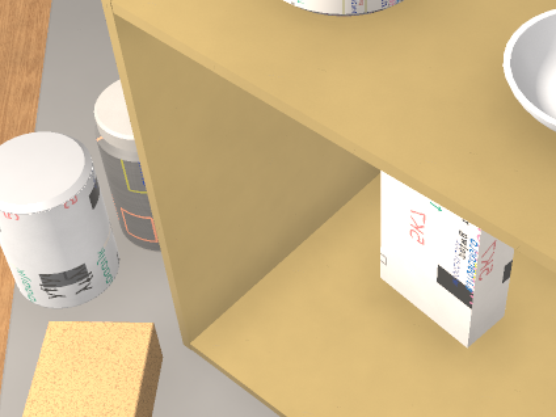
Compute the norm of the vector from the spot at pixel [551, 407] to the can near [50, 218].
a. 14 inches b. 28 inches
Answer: a. 14 inches
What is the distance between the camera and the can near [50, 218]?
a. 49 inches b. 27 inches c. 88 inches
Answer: b. 27 inches
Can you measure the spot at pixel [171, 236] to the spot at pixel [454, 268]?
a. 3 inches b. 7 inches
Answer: b. 7 inches
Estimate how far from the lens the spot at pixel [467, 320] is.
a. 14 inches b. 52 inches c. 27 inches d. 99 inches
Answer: c. 27 inches
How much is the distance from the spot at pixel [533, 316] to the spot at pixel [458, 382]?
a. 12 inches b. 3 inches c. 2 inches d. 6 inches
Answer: b. 3 inches
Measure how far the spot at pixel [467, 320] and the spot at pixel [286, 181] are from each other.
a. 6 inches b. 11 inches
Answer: a. 6 inches
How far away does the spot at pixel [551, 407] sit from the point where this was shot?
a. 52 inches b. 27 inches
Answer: b. 27 inches
